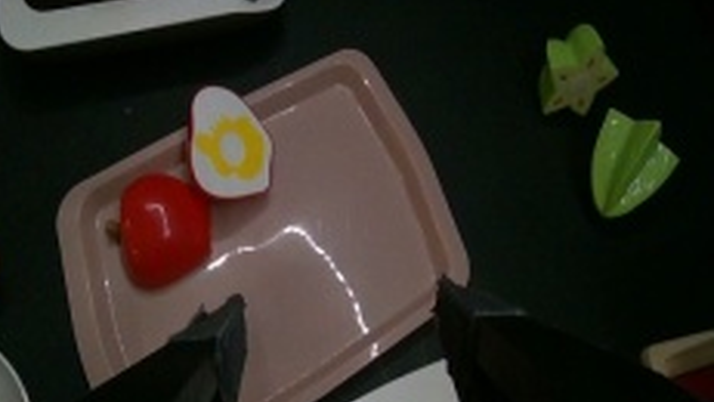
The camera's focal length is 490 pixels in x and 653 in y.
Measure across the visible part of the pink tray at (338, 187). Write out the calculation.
Actual size: about 23.4 cm
Edges: (81, 356), (434, 170)
Size in the image = sqrt((434 - 81)^2 + (356 - 170)^2) = 399 px
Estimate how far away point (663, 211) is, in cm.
35.0
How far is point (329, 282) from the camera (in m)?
0.309
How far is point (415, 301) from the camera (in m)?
0.309
